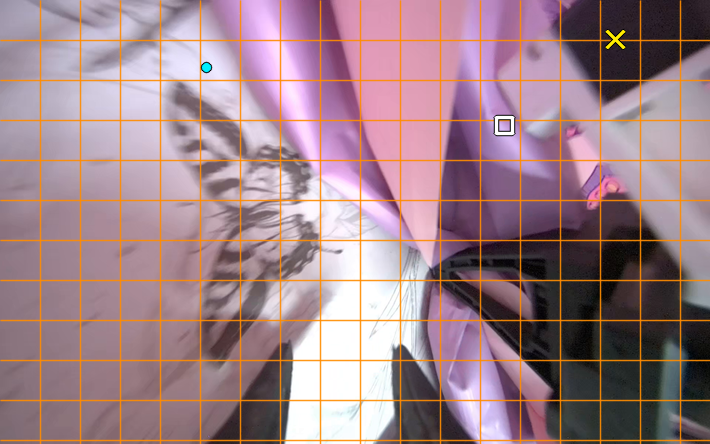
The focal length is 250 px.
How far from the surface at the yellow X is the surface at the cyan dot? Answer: around 0.126 meters
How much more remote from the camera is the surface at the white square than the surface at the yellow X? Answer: around 0.028 meters
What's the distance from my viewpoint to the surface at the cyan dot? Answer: around 0.089 meters
